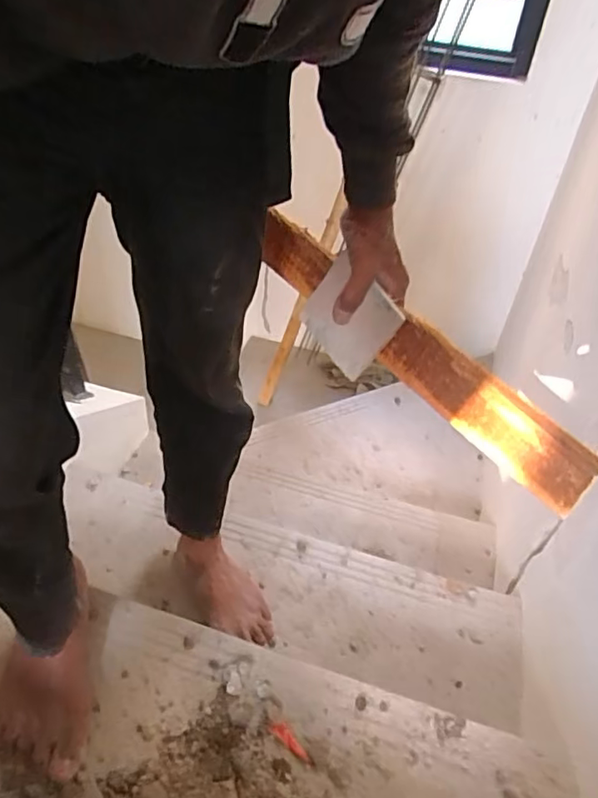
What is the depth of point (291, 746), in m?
0.60
